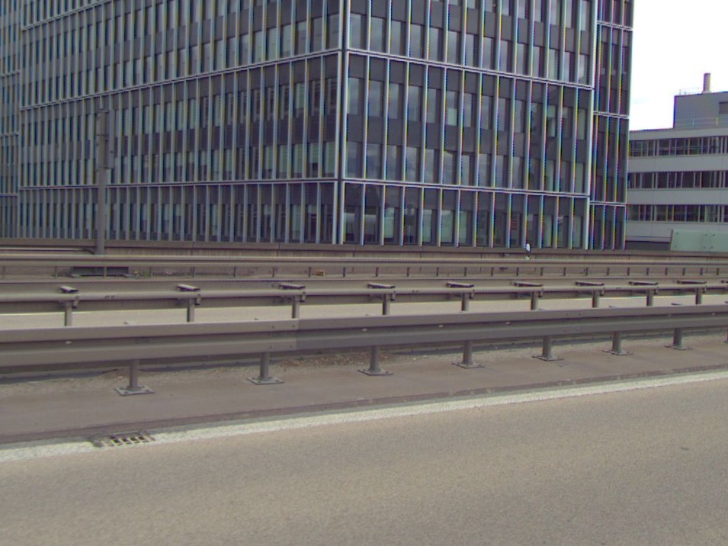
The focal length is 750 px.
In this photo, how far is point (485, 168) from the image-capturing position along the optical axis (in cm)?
5764

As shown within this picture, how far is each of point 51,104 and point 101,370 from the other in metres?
76.6

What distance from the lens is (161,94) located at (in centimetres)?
6347

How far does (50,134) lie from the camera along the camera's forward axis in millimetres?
75690

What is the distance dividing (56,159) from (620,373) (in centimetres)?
7512

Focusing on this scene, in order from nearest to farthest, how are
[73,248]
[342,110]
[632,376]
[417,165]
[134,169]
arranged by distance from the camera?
1. [632,376]
2. [73,248]
3. [342,110]
4. [417,165]
5. [134,169]

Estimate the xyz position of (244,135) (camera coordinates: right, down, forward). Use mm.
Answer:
(-9190, -10103, 56501)

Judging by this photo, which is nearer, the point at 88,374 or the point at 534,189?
the point at 88,374

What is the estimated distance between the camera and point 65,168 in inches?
2916

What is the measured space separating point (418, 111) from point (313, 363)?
4774 centimetres

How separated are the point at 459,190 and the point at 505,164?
4.60 meters

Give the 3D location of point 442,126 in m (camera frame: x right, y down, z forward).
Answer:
(5.72, -10.39, 55.47)

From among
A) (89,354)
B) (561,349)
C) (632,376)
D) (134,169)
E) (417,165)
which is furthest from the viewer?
(134,169)

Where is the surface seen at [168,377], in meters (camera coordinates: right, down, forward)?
(-1.90, 0.98, 7.21)

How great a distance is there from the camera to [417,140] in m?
54.1

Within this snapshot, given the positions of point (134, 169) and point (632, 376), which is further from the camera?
point (134, 169)

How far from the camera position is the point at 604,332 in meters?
11.2

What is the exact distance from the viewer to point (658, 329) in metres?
12.0

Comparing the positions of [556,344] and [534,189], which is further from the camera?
[534,189]

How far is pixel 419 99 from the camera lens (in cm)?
5374

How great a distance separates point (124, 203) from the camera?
67.0 meters

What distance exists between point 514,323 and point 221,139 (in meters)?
52.3

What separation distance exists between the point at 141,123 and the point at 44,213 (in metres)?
19.2
